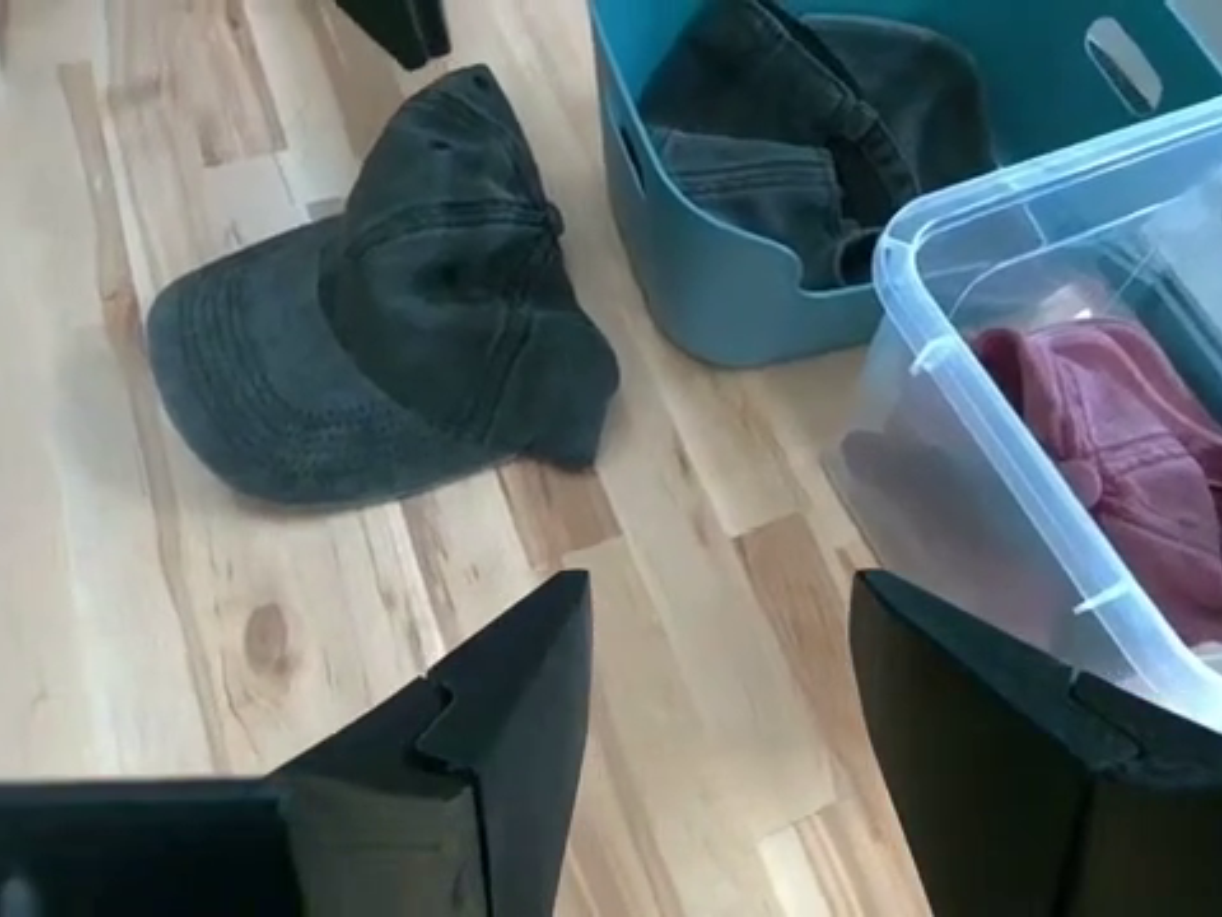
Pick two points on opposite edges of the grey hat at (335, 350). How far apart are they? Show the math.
True span: about 18.8 cm
Edge pixels: (174, 422), (558, 252)
Apparent span = sqrt((558 - 174)^2 + (422 - 252)^2) = 420 px
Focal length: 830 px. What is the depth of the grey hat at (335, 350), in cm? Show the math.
Depth = focal length * true span / apparent span = 830 * 18.8 / 420 = 37.2 cm
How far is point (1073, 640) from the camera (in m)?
0.257
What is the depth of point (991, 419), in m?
0.245
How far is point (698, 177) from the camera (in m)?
0.416
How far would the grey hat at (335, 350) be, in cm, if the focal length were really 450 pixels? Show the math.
Depth = focal length * true span / apparent span = 450 * 18.8 / 420 = 20.1 cm
